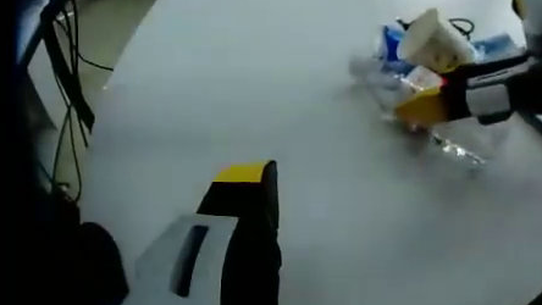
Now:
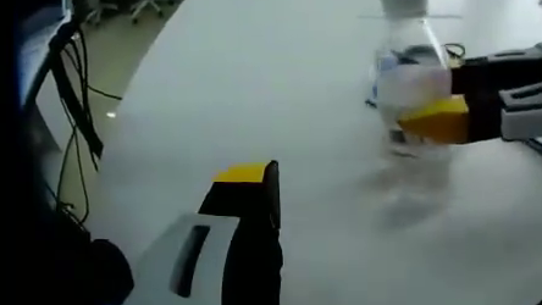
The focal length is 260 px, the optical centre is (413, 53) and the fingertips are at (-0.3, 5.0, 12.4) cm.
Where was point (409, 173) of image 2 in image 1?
[408, 153]
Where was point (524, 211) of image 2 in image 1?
[528, 194]
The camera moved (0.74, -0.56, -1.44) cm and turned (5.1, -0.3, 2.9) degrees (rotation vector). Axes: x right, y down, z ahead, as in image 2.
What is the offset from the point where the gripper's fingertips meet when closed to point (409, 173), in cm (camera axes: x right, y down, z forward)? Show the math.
Same point in image 1: (408, 153)
Lens distortion: small
Corrected for the turn = (408, 153) rotated by (-5.1, 0.3, -2.9) degrees = (415, 181)
Parallax in y = 181 − 173 = 8 px, too small to triangulate
Depth ≈ 24.4 cm
Right of the camera ≈ -0.4 cm
Down from the camera ≈ 12.2 cm
From the fingertips = (right, down, depth) − fingertips = (-0.4, 12.2, 24.4) − (-0.3, 5.0, 12.4) = (-0.1, 7.2, 12.0) cm
Would the fingertips close on that exact spot? no
